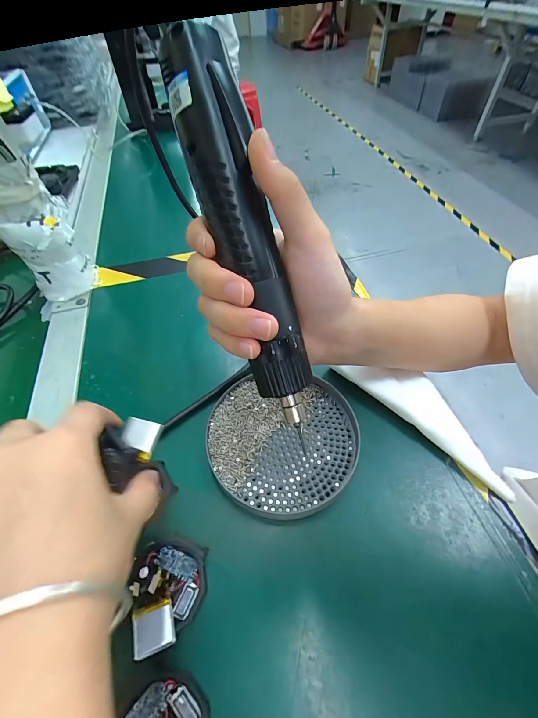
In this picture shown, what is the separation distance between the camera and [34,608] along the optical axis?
9.1 cm

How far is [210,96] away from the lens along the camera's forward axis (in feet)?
0.529

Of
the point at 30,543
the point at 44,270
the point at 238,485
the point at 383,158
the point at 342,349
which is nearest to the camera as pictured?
the point at 30,543

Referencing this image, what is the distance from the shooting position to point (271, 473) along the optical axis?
9.11 inches

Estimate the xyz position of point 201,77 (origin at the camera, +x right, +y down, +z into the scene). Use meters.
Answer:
(-0.035, -0.144, 0.162)

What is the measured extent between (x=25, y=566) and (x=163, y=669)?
0.415ft

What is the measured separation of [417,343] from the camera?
255mm

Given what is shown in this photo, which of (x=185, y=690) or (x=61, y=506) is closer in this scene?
(x=61, y=506)

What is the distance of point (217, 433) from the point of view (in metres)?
0.241

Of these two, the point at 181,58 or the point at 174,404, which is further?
the point at 174,404

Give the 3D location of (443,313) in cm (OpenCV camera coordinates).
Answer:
(14.8, -3.9, 26.7)

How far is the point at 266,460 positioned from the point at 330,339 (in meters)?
0.106

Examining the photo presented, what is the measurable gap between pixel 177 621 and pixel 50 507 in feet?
0.394

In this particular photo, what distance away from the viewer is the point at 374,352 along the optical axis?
8.73 inches

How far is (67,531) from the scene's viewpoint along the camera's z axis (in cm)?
11.3

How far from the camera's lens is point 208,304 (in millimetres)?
172

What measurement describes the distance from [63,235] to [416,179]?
2327 millimetres

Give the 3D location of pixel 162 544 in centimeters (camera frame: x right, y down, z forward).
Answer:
(-6.9, 12.1, 20.6)

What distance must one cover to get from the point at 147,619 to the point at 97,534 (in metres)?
0.099

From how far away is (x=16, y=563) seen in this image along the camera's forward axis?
9.9cm

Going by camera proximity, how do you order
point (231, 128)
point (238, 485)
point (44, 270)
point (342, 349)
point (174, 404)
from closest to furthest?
point (231, 128) < point (342, 349) < point (238, 485) < point (174, 404) < point (44, 270)

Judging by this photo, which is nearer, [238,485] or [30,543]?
[30,543]

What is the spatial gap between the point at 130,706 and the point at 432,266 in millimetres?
1882
